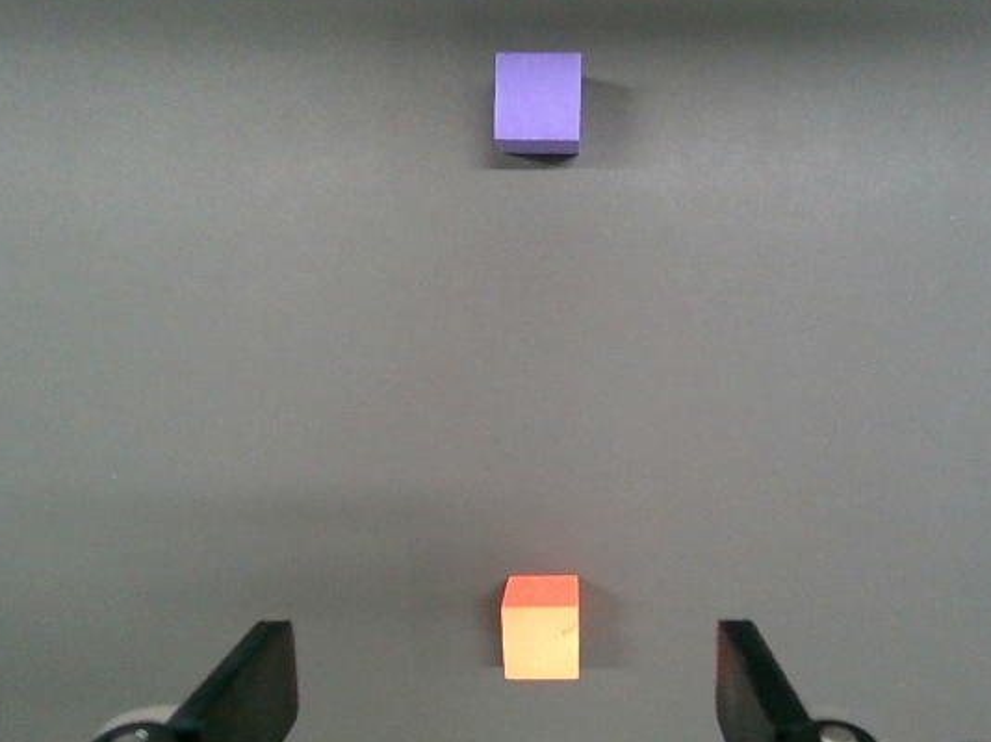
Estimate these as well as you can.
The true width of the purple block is six centimetres.
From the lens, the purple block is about fifty-two centimetres away.
